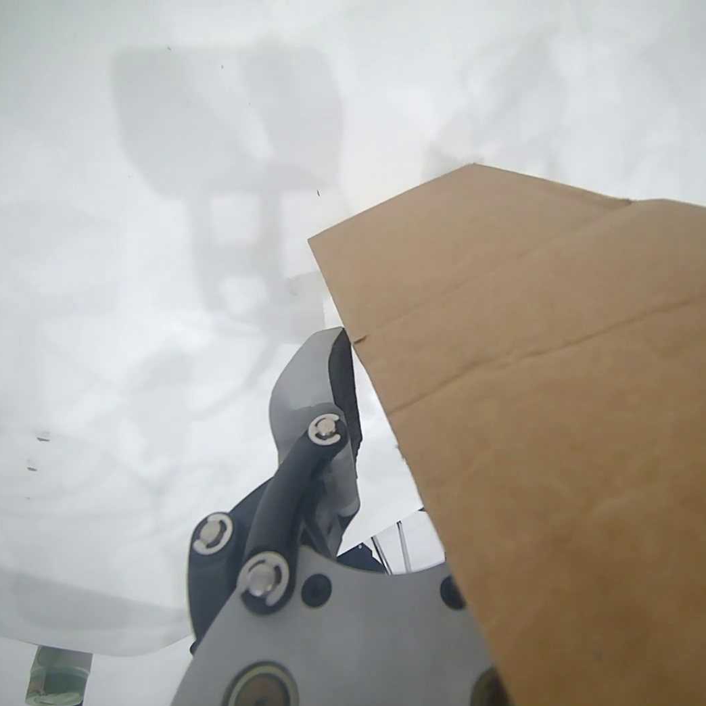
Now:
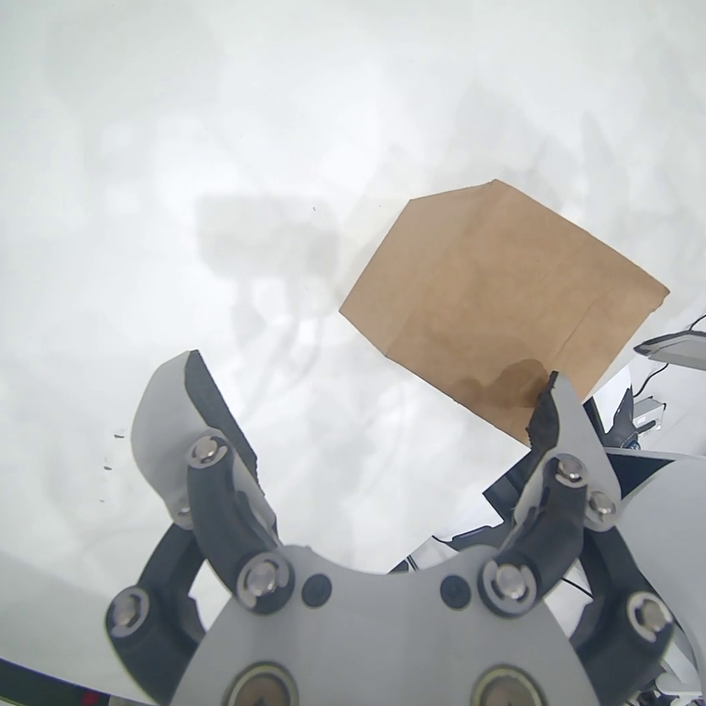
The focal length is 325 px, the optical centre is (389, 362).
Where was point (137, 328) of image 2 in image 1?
[59, 325]
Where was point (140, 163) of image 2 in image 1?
[60, 96]
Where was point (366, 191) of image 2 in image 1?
[389, 179]
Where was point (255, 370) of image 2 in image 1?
[216, 381]
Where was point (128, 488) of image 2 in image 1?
[58, 488]
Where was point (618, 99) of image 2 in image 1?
out of view
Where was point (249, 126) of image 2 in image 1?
[233, 56]
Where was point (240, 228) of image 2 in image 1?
[207, 209]
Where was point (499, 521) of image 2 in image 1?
hidden
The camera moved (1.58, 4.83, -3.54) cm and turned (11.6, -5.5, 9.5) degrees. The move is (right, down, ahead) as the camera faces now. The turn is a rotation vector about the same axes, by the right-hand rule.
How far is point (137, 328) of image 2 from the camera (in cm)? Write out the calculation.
Match in image 1: (59, 325)
Lens distortion: too large to triangulate
Depth by eye ~ 16.3 cm
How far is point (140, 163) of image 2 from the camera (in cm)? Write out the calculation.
Match in image 1: (60, 96)
Lens distortion: too large to triangulate
Depth by eye ~ 14.0 cm
